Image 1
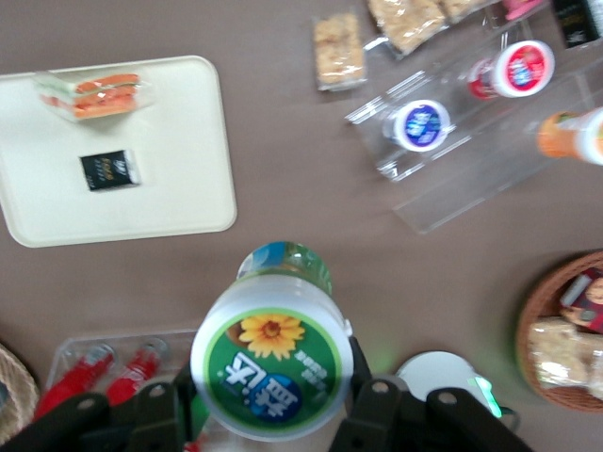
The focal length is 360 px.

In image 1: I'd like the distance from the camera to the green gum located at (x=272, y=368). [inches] Approximately 4.6 inches
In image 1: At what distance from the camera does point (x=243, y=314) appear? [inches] Approximately 4.5 inches
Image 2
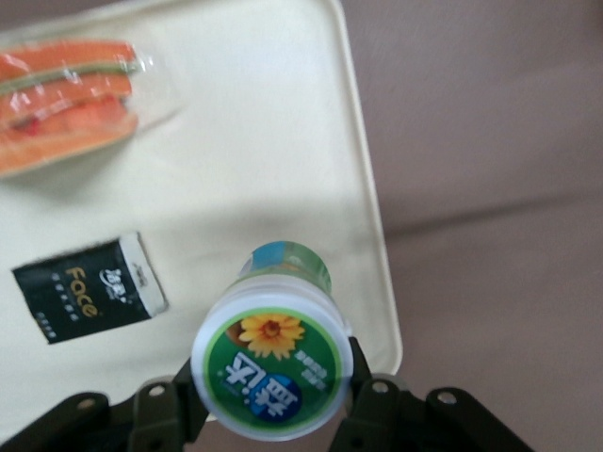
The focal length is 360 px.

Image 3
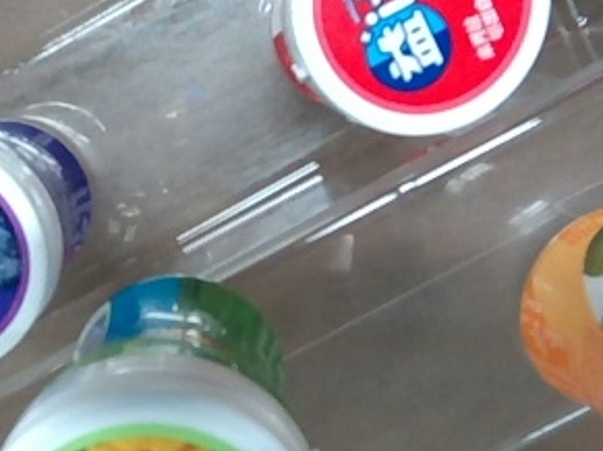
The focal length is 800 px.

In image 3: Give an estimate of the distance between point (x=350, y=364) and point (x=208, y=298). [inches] Approximately 1.8 inches
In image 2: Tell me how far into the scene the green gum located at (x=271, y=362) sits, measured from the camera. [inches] Approximately 4.6 inches
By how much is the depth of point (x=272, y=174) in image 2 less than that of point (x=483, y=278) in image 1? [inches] 15.2 inches
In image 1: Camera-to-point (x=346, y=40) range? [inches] Approximately 19.3 inches
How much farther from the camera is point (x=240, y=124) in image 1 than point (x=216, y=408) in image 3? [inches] 17.5 inches
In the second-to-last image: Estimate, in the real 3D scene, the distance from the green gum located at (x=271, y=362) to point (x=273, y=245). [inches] Approximately 3.1 inches
